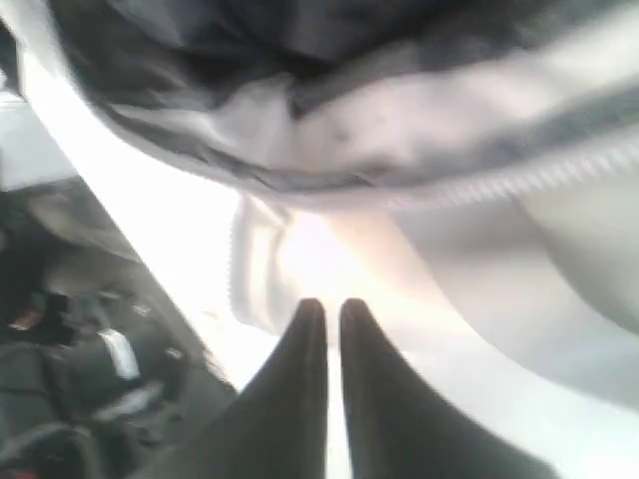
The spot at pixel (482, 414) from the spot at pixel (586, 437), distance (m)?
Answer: 0.040m
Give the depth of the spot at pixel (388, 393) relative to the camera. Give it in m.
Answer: 0.077m
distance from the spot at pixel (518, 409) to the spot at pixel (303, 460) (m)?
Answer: 0.154m
